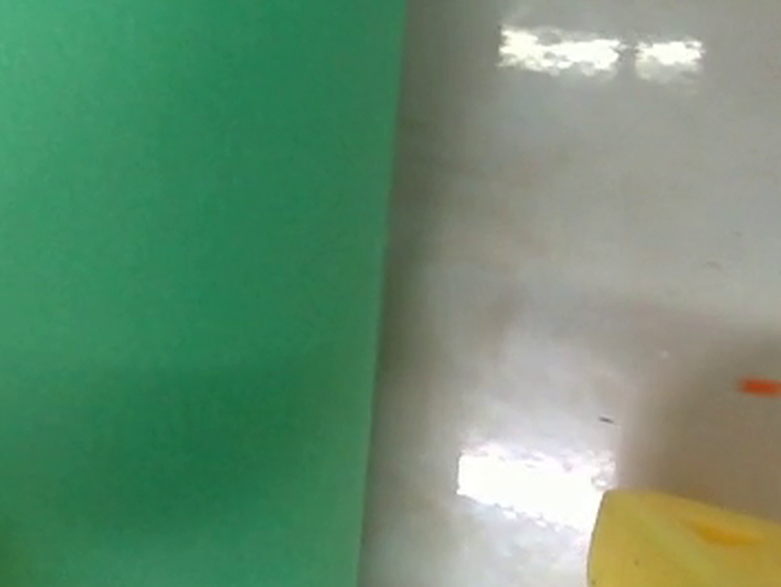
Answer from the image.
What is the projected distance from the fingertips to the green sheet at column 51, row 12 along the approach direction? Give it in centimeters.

The green sheet: 0.7 cm.

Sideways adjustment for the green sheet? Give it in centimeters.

Estimate: 1.9 cm to the left.

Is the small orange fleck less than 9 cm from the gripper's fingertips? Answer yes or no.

yes

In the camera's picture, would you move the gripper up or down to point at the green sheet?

Up, in the image.

